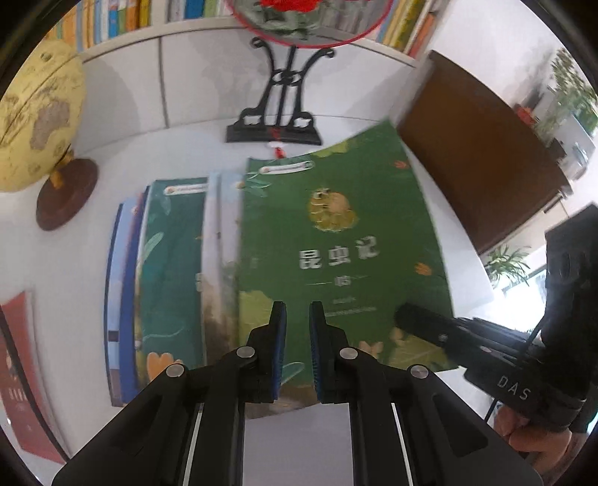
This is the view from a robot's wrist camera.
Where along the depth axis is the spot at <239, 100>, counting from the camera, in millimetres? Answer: Around 328 mm
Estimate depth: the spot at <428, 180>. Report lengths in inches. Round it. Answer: Around 16 in
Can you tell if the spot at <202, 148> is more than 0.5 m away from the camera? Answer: No
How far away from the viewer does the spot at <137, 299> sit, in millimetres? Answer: Around 158 mm
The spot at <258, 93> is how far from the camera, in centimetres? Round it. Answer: Around 33 cm
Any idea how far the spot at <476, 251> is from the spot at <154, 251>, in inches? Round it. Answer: Around 20 in
